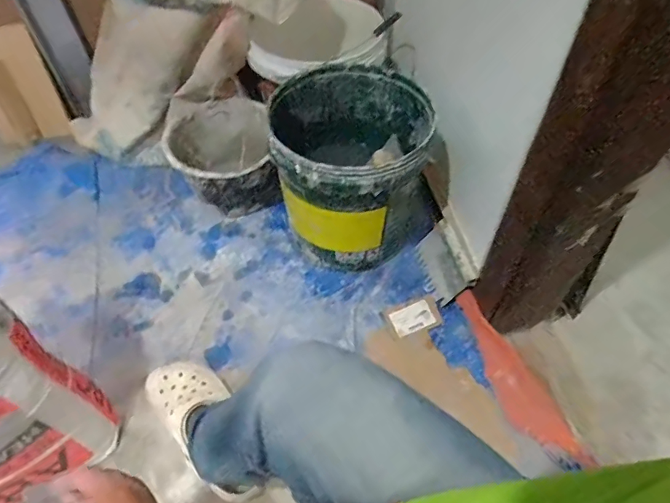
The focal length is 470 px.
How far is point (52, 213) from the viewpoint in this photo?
45.29 inches

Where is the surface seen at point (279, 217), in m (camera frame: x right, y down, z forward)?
(-0.131, -0.080, 1.109)

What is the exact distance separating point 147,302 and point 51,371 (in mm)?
321

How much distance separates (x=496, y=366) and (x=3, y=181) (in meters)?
1.267

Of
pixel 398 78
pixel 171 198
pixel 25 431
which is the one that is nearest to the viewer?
pixel 25 431

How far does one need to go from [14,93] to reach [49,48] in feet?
0.511

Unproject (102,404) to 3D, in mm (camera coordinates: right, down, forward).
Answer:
(-377, 249, 764)

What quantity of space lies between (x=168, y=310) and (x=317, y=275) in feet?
1.037

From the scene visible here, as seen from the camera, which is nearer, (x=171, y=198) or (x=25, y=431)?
(x=25, y=431)

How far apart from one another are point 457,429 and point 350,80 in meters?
0.710

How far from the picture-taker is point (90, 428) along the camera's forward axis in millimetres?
747

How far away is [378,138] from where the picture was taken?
37.70 inches

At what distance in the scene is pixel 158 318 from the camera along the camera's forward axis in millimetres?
956

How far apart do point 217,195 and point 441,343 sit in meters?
0.582

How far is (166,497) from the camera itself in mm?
749

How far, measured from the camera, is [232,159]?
1206mm

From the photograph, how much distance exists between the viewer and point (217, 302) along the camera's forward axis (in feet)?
3.164

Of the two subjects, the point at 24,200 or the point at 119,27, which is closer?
the point at 119,27

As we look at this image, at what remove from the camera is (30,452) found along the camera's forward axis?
65.9cm

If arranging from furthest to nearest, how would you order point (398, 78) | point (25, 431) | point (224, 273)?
point (224, 273)
point (398, 78)
point (25, 431)

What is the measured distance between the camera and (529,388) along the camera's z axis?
0.858 meters

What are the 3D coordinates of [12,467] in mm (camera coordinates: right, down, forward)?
(-442, 297, 646)
